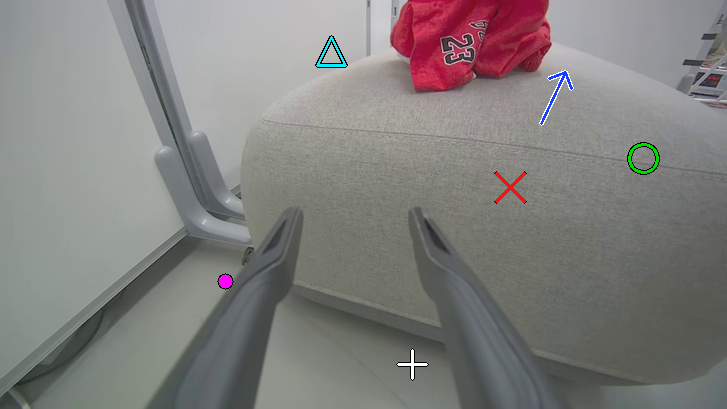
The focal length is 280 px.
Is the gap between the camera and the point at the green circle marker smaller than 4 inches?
No.

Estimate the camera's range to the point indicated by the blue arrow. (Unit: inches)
12.3 inches.

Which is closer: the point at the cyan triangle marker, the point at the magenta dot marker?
The point at the magenta dot marker.

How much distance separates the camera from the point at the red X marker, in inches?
9.0 inches.

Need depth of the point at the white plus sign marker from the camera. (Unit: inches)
16.0 inches.

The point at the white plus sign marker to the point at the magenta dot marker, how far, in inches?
14.8 inches.

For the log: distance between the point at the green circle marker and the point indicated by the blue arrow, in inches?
6.3 inches.

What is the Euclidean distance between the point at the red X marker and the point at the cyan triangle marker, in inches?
40.3 inches.

